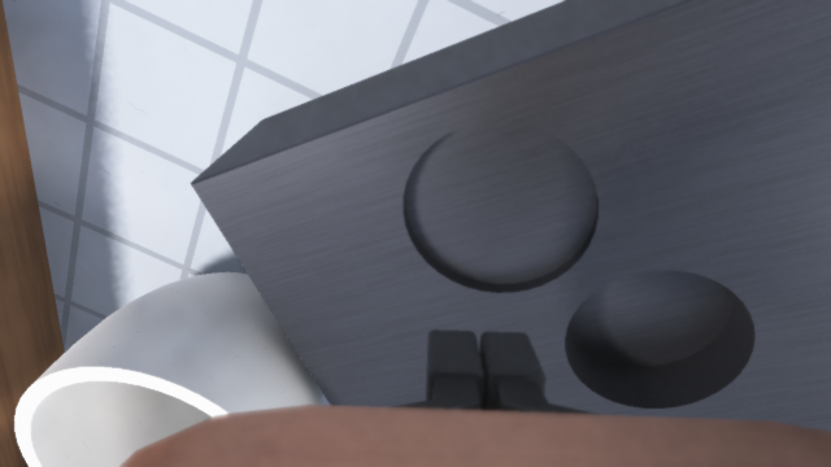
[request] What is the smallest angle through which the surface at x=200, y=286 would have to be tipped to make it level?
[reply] 73 degrees
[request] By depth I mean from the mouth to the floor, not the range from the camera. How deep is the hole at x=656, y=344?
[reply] 0.7 inches
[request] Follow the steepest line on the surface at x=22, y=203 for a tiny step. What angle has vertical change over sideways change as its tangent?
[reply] 90 degrees
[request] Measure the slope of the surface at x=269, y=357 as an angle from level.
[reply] 84 degrees
